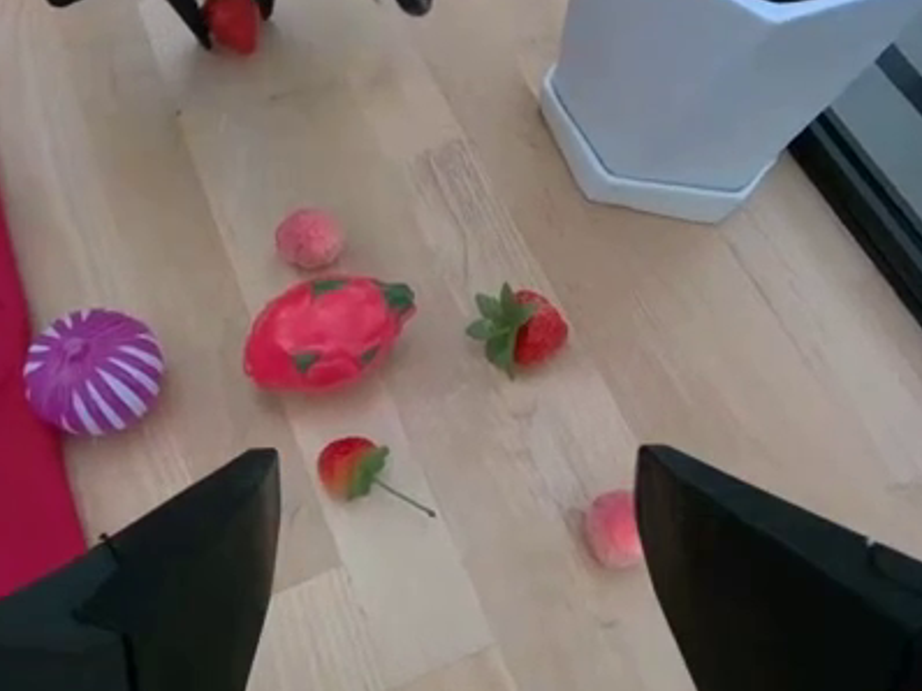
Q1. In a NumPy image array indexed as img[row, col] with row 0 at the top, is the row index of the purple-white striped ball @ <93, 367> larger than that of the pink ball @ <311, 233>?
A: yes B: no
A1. A

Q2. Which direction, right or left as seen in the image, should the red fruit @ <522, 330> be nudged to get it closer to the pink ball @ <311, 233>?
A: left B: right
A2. A

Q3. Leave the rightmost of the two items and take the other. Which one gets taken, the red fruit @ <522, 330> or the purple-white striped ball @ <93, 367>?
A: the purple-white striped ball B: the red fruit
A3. A

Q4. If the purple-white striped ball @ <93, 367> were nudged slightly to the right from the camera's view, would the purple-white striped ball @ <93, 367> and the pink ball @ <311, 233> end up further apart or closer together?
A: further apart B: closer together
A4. B

